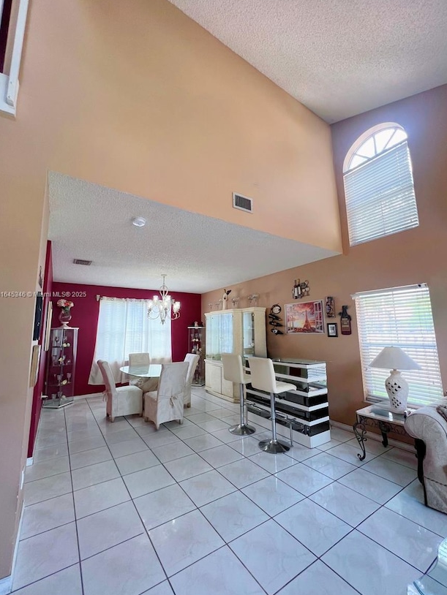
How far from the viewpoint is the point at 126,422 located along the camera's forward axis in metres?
4.13

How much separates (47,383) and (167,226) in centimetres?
449

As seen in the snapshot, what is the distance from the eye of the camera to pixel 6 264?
158 cm

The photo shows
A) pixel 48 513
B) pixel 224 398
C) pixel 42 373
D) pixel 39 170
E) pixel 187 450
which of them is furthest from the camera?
pixel 224 398

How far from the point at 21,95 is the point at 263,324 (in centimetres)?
449

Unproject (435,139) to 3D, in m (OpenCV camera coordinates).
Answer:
(2.59, -1.93, 2.98)

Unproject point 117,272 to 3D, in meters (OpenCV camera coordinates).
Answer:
(-2.02, -0.49, 4.74)

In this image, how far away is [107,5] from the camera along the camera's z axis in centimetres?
222

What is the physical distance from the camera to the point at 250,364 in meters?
3.37

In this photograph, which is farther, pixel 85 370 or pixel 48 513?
pixel 85 370

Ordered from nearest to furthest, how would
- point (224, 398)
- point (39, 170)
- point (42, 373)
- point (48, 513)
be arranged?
point (39, 170) < point (48, 513) < point (42, 373) < point (224, 398)

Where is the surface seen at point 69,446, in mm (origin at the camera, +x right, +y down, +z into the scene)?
(-1999, 1946, 3267)

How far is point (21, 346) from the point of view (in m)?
1.60

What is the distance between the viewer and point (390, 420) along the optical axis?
102 inches

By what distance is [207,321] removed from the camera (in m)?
6.54

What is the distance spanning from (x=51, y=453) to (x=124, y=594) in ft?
7.46

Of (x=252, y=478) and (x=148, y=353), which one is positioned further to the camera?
(x=148, y=353)

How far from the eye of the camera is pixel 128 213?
244 cm

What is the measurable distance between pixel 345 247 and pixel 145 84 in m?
3.26

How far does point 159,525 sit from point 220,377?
12.3 feet

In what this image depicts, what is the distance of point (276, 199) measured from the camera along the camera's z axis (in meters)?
3.13

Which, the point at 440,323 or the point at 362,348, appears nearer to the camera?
the point at 440,323

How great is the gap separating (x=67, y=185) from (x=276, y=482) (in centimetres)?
329
